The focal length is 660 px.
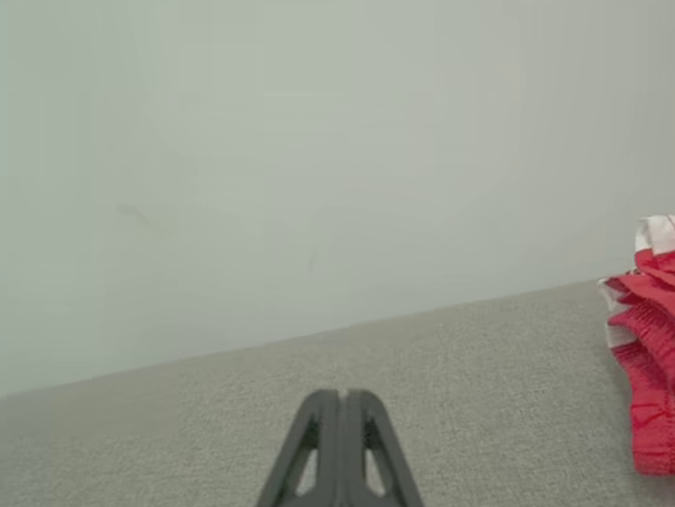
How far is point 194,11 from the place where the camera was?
1.940 ft

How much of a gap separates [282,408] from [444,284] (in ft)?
1.06

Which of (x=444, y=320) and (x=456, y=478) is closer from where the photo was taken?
(x=456, y=478)

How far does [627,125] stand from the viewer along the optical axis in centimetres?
58.9

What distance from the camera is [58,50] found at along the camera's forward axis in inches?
24.10

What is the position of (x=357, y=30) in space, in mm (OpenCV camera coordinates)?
(17, -188, 584)

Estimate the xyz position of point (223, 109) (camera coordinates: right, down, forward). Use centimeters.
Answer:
(-10.3, -12.8, 61.6)

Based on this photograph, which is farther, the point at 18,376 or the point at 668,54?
the point at 18,376

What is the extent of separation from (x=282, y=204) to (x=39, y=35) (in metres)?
0.26

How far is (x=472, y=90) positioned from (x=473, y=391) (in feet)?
1.10

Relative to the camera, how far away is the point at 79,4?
598 millimetres

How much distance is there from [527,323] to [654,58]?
0.31 m

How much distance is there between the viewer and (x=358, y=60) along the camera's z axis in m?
0.59

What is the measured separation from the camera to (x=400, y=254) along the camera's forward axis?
0.65 meters

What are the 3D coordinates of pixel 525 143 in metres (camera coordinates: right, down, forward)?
(0.169, -0.096, 0.602)

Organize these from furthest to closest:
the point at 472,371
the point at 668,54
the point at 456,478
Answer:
the point at 668,54 > the point at 472,371 > the point at 456,478

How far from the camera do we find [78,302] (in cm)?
69.5

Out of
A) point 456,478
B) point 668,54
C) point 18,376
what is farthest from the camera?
point 18,376

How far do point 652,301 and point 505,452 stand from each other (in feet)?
0.29

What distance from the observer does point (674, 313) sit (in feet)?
0.77

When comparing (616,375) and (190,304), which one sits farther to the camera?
(190,304)

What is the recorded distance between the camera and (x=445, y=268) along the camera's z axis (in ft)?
2.13

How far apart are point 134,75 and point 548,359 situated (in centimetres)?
45.1
